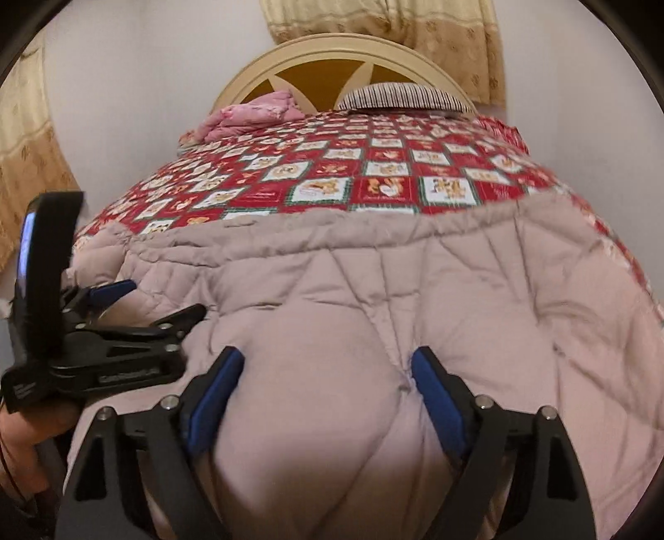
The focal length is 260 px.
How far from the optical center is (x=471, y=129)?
0.718 meters

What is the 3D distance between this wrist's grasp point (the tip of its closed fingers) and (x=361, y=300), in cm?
3.4

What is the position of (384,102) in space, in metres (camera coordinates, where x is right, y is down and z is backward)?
(0.274, -0.840, -0.948)

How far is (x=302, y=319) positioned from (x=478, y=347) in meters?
0.083

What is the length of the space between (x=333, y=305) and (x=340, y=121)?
1.030 m

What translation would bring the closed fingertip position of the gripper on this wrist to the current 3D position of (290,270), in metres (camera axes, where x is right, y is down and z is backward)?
(-0.021, -0.044, -0.017)

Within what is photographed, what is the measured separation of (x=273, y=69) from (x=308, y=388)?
69.89 inches

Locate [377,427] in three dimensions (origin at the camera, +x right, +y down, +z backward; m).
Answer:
(0.018, 0.051, -0.079)

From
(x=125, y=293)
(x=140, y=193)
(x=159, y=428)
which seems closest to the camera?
(x=159, y=428)

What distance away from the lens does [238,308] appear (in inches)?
5.57

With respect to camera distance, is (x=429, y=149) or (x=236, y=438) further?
(x=429, y=149)

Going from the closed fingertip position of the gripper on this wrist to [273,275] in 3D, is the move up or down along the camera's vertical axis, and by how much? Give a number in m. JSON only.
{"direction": "up", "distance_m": 0.041}

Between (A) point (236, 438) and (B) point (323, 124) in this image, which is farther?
(B) point (323, 124)

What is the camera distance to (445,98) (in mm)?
855

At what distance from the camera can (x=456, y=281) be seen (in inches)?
5.27

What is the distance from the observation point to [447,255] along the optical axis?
14.9 cm

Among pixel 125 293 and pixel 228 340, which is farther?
pixel 125 293

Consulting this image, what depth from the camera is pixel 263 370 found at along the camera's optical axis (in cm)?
9.6

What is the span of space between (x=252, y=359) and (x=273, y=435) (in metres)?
0.039

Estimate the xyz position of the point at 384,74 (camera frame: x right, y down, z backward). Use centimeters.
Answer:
(34.4, -121.2, -108.4)

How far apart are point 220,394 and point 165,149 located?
2434 mm

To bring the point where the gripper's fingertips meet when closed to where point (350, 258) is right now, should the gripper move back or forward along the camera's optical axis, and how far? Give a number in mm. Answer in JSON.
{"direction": "forward", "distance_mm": 21}

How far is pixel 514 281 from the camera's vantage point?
0.127m

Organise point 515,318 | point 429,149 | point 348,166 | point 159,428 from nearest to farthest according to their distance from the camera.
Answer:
point 159,428
point 515,318
point 348,166
point 429,149

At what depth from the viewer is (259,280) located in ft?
0.481

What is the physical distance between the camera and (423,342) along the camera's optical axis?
0.114 metres

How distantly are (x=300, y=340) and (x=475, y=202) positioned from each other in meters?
0.310
